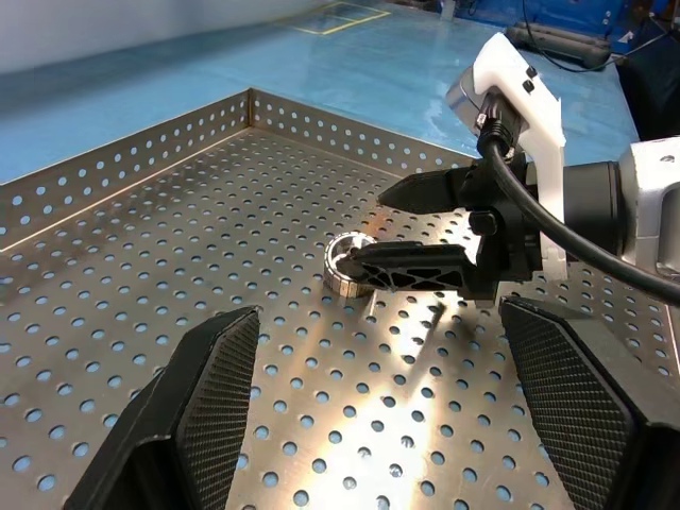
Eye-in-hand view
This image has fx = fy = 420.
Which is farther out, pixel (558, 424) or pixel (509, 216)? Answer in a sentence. It would be pixel (509, 216).
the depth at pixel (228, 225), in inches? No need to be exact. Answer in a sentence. I'd say 11 in.
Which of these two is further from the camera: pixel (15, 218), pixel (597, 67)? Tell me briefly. pixel (597, 67)
